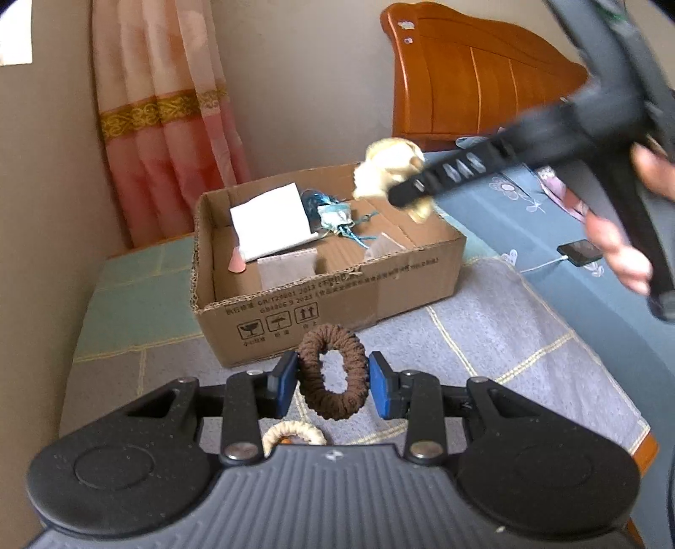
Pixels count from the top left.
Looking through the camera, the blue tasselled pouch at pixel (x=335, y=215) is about 39.5 centimetres away.
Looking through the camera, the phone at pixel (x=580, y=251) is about 58.5 centimetres away.
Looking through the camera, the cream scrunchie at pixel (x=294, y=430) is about 21.2 centimetres away.
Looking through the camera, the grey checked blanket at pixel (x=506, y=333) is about 28.5 centimetres away.
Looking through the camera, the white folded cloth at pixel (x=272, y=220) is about 39.0 centimetres away.
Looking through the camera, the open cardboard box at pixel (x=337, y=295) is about 25.9 centimetres away.
